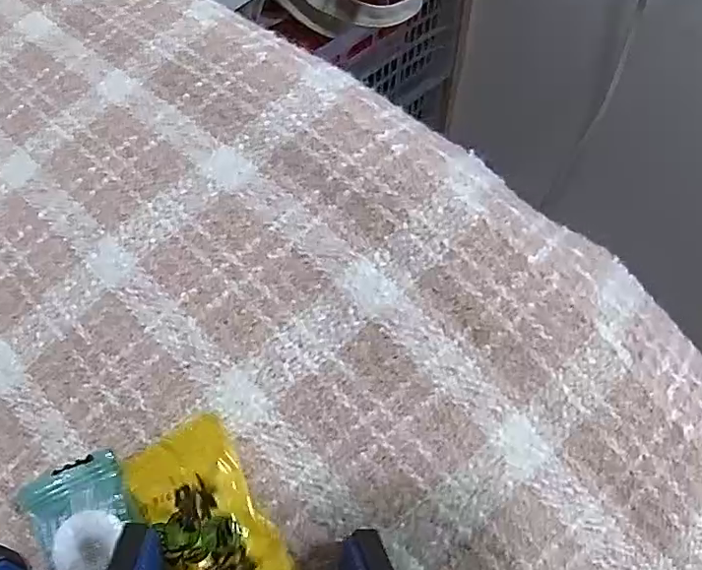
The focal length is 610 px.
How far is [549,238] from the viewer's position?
144 mm

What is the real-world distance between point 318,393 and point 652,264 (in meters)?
0.667

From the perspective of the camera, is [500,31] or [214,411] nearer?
[214,411]

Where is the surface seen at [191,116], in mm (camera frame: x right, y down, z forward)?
(-42, -48, 160)

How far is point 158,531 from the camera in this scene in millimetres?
114

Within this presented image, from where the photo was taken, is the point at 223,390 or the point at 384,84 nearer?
the point at 223,390

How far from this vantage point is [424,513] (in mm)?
119

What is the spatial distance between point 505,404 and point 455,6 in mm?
578

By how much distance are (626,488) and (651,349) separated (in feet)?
0.109

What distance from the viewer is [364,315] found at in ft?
0.445

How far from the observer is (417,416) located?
12.6 cm

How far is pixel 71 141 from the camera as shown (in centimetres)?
16.0

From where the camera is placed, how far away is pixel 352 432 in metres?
0.126

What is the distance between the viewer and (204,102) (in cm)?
16.1

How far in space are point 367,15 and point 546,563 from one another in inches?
19.15

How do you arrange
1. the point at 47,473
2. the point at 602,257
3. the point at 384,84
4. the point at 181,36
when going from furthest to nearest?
the point at 384,84, the point at 181,36, the point at 602,257, the point at 47,473

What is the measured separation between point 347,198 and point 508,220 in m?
0.039

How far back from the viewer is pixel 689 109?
19.36 inches

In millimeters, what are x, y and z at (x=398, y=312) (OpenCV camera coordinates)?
(11, 6, 136)

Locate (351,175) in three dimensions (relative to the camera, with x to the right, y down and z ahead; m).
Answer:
(0.000, -0.027, 0.149)

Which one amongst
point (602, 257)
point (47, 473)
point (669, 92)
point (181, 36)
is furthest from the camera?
point (669, 92)

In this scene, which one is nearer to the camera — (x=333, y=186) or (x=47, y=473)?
(x=47, y=473)

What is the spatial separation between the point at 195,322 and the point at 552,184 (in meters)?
0.688
